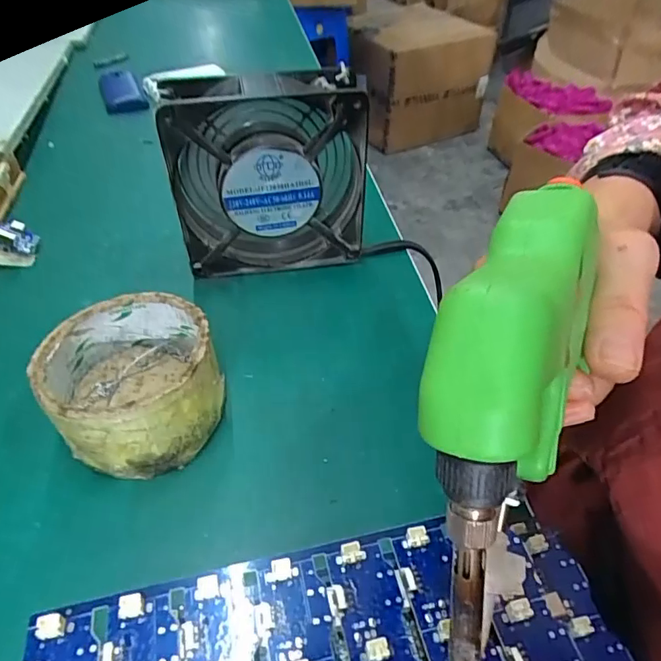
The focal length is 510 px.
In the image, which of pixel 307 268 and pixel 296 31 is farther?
pixel 296 31

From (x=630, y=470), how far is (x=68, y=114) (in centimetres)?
58.2

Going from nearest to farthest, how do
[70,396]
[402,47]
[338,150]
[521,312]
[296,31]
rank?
1. [521,312]
2. [70,396]
3. [338,150]
4. [296,31]
5. [402,47]

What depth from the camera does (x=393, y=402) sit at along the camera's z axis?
28.9 cm

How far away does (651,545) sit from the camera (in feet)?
0.607

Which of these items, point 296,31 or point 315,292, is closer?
point 315,292

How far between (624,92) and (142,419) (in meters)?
2.244

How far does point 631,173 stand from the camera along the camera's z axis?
278mm

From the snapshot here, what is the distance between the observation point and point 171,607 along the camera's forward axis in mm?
164

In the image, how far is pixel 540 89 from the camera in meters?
1.935

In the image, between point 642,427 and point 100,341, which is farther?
point 100,341

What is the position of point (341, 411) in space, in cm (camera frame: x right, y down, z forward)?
(0.6, 4.5, 28.0)

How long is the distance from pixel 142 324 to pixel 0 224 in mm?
169

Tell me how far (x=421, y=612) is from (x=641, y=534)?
8.9 cm

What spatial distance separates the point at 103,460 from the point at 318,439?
4.09 inches

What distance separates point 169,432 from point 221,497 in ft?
0.132

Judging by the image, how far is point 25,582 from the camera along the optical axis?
0.217 m

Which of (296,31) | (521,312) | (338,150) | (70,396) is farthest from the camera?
(296,31)

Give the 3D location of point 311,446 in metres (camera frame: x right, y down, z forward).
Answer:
(-0.010, 0.060, 0.264)

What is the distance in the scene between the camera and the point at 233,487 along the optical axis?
248 mm

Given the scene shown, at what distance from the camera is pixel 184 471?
0.251 m

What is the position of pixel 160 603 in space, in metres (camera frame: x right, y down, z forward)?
(-0.055, 0.089, 0.166)

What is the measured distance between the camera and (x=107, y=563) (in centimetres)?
22.3
